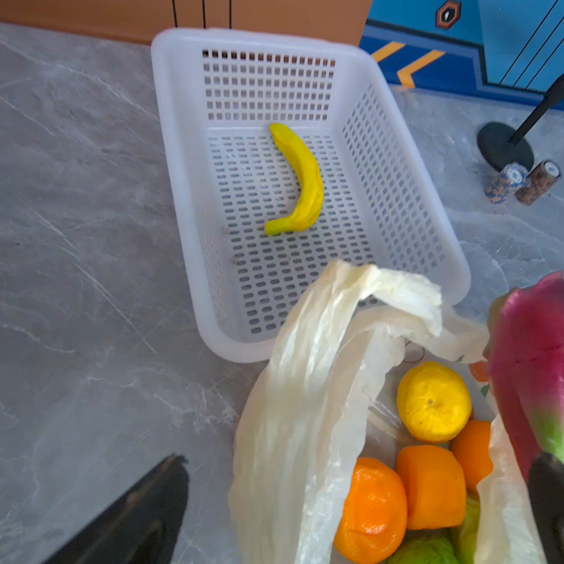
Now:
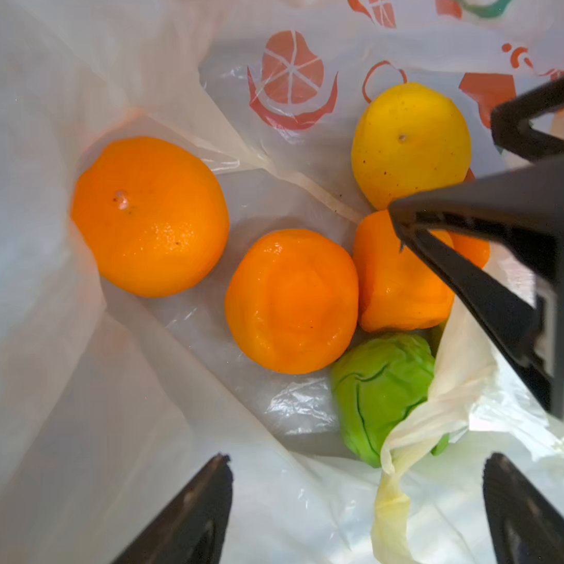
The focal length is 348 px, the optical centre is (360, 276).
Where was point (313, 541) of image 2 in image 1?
out of view
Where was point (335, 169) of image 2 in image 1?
[385, 403]
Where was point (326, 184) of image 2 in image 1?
[379, 414]
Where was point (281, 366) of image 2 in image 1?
[360, 561]
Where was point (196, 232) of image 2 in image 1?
hidden
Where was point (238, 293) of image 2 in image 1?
hidden
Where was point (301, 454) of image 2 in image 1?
out of view
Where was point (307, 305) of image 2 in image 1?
[377, 517]
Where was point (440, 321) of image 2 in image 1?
[459, 528]
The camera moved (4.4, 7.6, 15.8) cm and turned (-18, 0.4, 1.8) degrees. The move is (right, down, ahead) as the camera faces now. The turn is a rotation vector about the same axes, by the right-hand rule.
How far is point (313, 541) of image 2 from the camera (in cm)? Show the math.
Match in image 1: out of view, so can't triangulate
Estimated depth ≈ 20.8 cm
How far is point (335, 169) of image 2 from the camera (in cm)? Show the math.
Match in image 1: (385, 403)
Lens distortion: small, but non-square pixels can throw off triangulation
Estimated depth ≈ 24.7 cm
